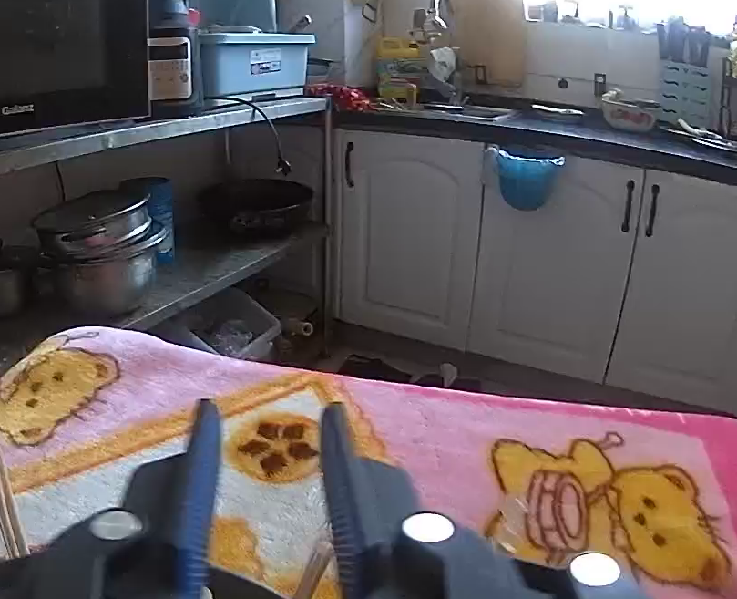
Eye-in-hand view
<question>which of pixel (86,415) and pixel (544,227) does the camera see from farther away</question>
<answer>pixel (544,227)</answer>
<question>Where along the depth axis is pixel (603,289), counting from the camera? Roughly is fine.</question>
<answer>135 cm</answer>
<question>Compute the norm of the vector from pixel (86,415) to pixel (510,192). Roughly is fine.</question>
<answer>110 cm</answer>
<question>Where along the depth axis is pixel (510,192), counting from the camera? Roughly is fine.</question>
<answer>131 cm</answer>
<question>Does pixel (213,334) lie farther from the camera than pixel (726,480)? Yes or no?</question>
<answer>yes</answer>
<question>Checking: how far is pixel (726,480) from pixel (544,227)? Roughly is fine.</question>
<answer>100 cm</answer>
